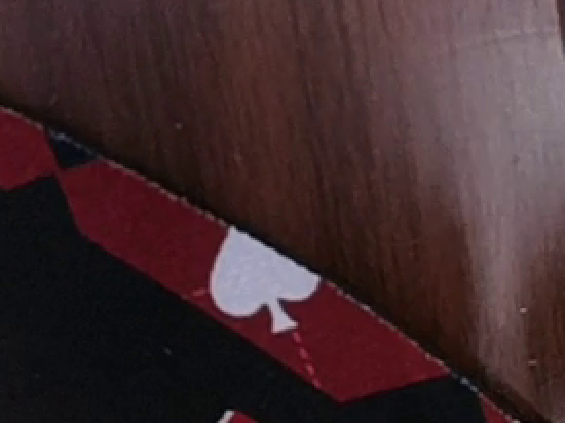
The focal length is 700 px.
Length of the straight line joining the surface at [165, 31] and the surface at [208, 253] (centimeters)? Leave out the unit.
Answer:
2.9
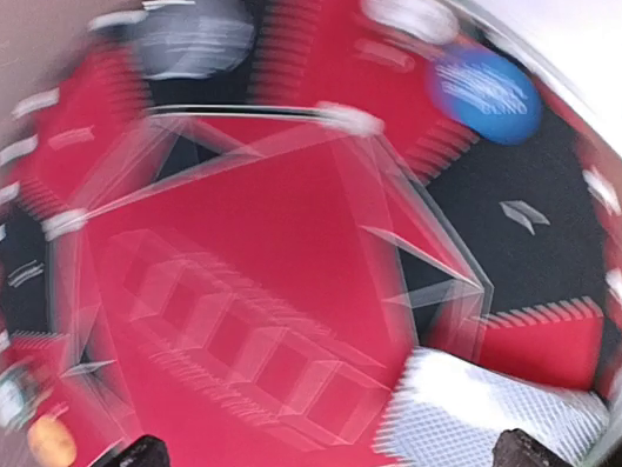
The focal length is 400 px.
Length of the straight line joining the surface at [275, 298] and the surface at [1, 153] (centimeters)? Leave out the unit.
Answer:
28.2
